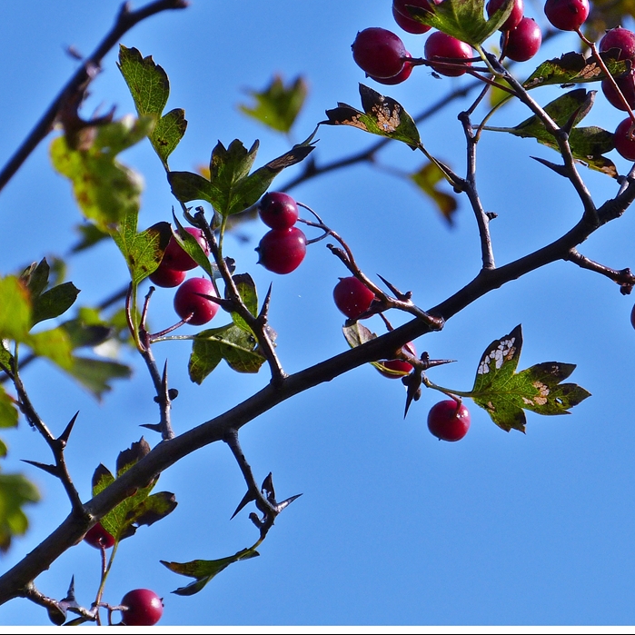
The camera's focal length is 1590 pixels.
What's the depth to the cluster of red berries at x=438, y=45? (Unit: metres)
0.362 metres

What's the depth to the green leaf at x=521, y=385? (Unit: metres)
0.363 metres

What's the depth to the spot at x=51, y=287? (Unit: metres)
0.362 metres

